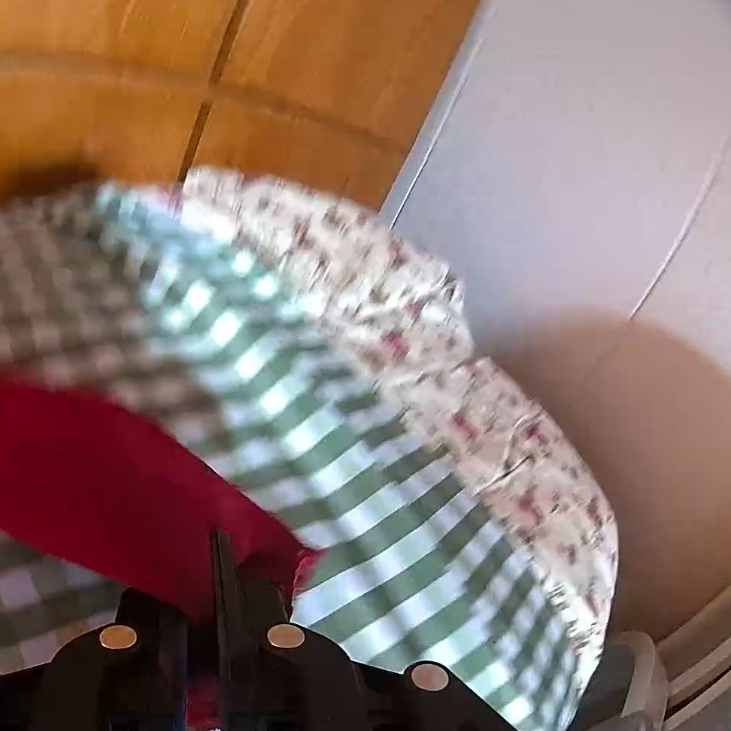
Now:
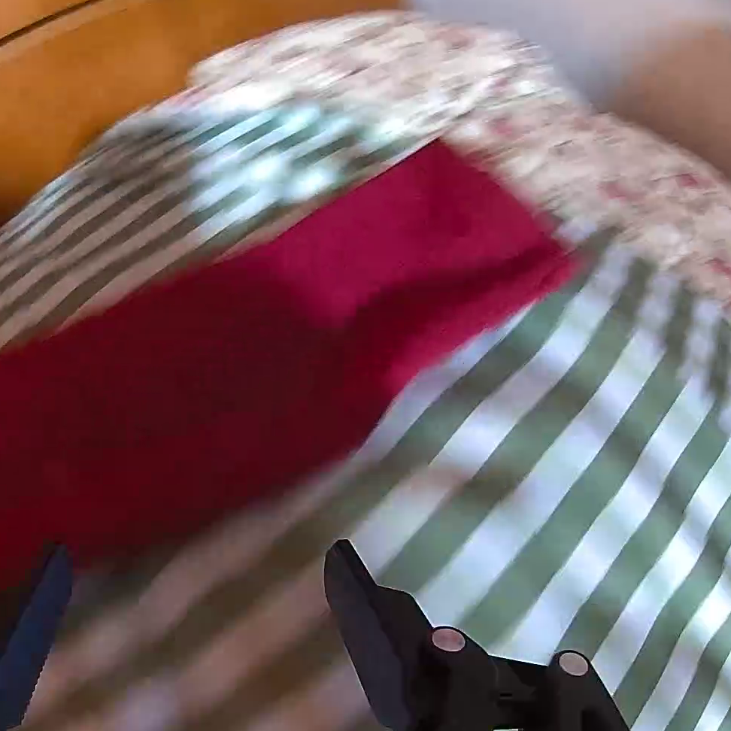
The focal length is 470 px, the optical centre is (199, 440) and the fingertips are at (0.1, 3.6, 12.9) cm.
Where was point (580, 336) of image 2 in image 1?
[372, 519]
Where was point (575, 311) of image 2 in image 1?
[376, 501]
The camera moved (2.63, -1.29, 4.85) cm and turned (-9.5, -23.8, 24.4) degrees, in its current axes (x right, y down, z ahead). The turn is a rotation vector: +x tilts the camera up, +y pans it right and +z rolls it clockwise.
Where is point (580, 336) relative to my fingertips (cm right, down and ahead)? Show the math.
Same point in image 1: (372, 519)
Lens distortion: too large to triangulate
Estimated depth: about 14.5 cm
Right of the camera: about 16.1 cm
Down from the camera: about -4.4 cm
Offset = (right, down, depth) - fingertips = (16.1, -4.4, 14.5) - (0.1, 3.6, 12.9) = (16.0, -8.0, 1.6) cm
Between the fingers? no
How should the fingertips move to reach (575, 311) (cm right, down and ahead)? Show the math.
Same point in image 1: (376, 501)
Lens distortion: too large to triangulate
Estimated depth: about 15.1 cm
Right of the camera: about 16.6 cm
Down from the camera: about -5.7 cm
Offset = (right, down, depth) - fingertips = (16.6, -5.7, 15.1) - (0.1, 3.6, 12.9) = (16.5, -9.3, 2.2) cm
Between the fingers? no
